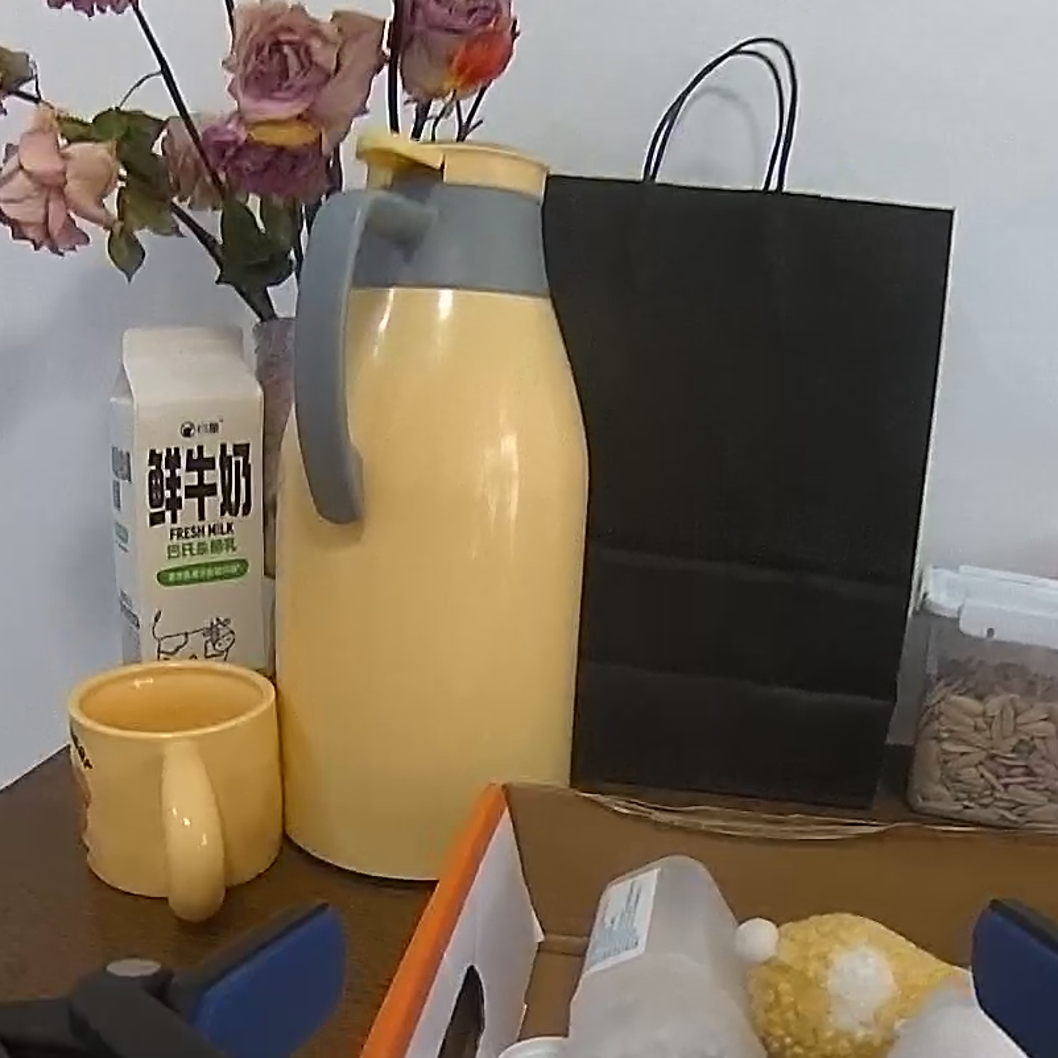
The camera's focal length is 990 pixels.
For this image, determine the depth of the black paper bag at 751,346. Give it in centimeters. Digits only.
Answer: 49
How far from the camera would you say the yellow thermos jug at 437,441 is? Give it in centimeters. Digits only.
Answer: 37
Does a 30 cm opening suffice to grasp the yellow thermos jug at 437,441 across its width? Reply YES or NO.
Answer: YES.
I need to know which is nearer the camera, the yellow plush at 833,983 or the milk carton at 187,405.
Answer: yellow plush
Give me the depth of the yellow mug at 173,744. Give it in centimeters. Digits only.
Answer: 35
